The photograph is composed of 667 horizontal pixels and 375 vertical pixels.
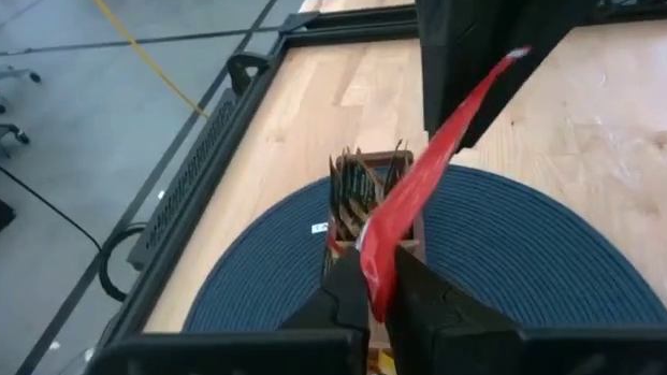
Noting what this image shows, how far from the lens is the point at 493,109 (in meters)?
0.106

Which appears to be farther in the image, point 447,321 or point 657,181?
point 657,181

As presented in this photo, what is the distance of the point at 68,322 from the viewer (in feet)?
4.348

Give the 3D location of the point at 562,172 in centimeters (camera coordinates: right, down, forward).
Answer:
(22.2, -1.5, 33.2)

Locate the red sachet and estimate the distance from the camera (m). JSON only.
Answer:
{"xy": [379, 254], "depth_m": 0.092}

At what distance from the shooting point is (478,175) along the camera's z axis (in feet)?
1.138

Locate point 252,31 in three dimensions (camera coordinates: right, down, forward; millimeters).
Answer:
(-575, -1111, 2493)

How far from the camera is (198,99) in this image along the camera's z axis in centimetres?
211.0

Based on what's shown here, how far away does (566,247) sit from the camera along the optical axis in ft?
0.940

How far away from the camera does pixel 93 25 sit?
3.226 metres

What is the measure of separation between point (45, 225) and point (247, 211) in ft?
6.139

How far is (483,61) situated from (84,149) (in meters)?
2.464

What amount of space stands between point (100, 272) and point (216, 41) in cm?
187.0

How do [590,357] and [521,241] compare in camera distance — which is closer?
[590,357]

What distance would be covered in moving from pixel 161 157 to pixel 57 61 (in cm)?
198.1

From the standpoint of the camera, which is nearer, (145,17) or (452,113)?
(452,113)

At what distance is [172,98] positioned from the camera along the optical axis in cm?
218.2

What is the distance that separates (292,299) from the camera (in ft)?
1.018
